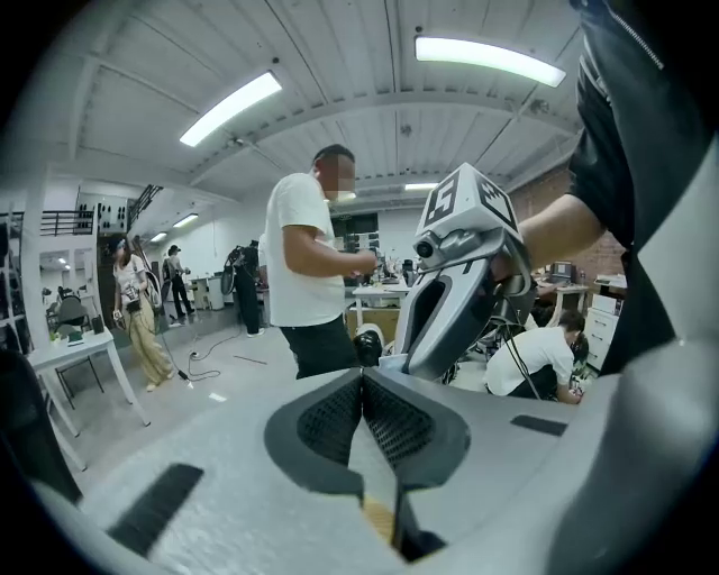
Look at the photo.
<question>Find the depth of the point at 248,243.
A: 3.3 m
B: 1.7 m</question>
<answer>A</answer>
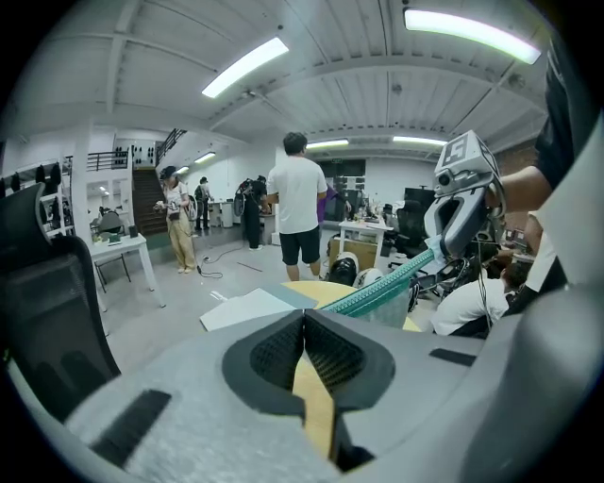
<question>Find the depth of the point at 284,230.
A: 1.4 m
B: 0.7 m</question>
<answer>A</answer>
